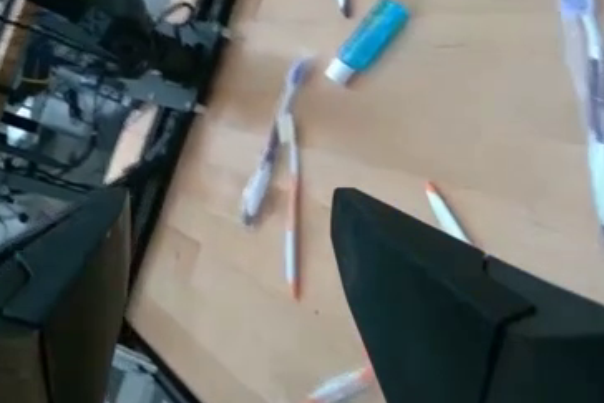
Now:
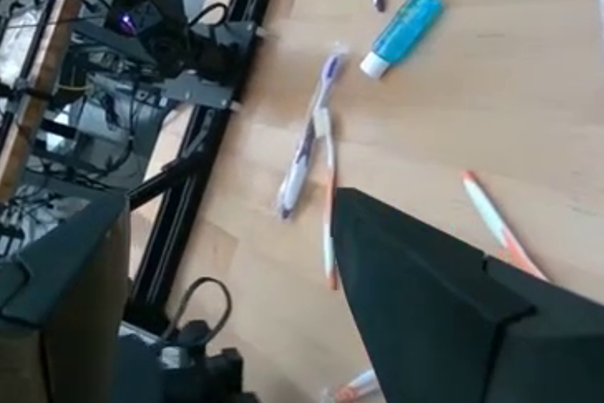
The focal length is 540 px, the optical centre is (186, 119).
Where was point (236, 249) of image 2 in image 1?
[199, 255]
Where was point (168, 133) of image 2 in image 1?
[131, 134]
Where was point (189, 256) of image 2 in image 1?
[151, 261]
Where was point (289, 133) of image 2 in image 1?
[254, 137]
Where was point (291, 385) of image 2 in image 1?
[252, 397]
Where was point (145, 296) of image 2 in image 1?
hidden
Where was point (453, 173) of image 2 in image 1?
[416, 183]
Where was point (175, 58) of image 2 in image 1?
[138, 59]
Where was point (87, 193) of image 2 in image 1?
[49, 189]
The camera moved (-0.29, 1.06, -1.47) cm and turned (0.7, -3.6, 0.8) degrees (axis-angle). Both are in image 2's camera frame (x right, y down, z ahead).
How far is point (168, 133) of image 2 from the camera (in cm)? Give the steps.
In image 1: (131, 134)
Lens distortion: small
Without the rotation = (131, 134) rotated by (-0.7, 3.6, -0.8) degrees = (165, 141)
Parallax in y = 141 - 133 = 8 px, too small to triangulate
Depth by eye ~ 86.4 cm
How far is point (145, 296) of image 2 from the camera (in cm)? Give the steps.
In image 1: hidden, so can't triangulate
Depth by eye ~ 74.6 cm
